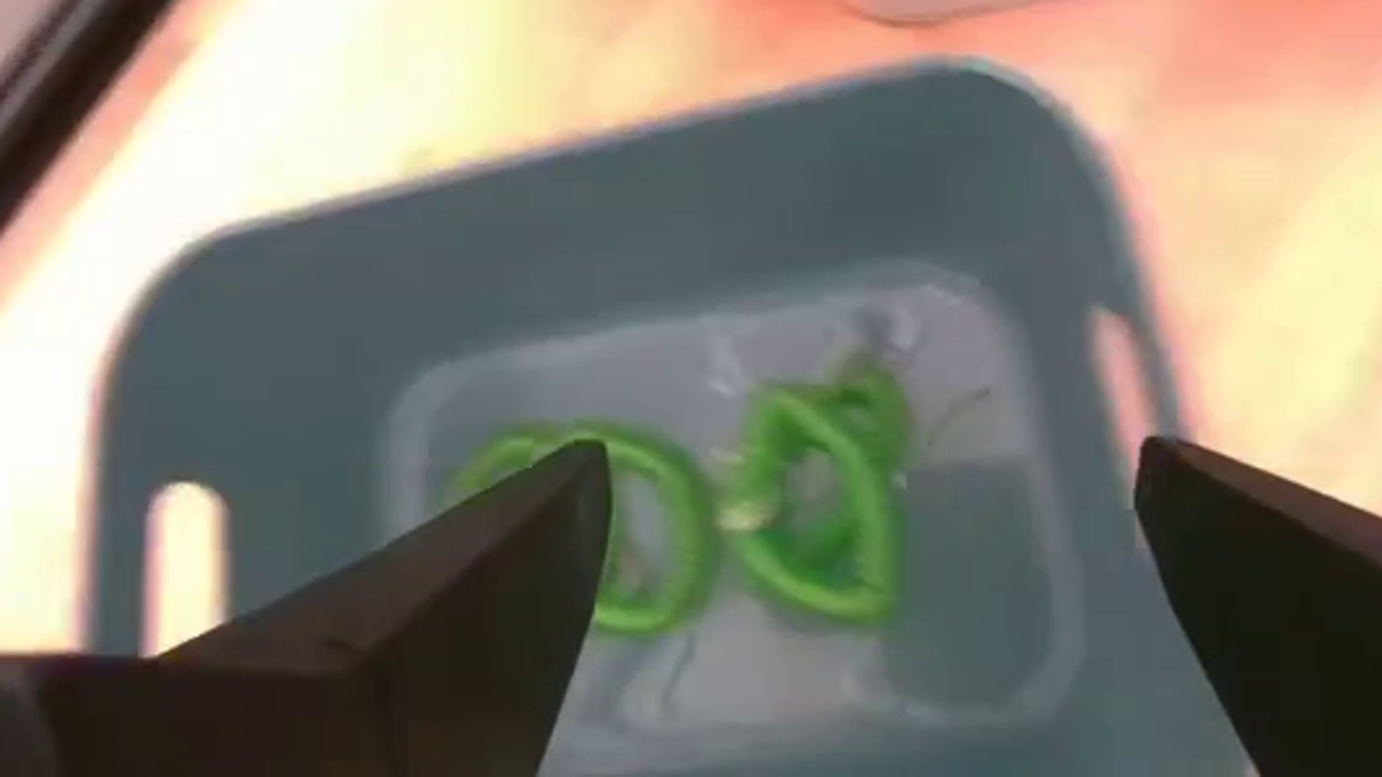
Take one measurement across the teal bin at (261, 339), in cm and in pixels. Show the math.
Physical span ≈ 20.6 cm
Edge pixels: (102, 420), (1180, 420)
Apparent span = 1180 - 102 = 1078 px
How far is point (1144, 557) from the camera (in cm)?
16.0
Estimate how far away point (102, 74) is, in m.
0.29
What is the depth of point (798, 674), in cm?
20.7
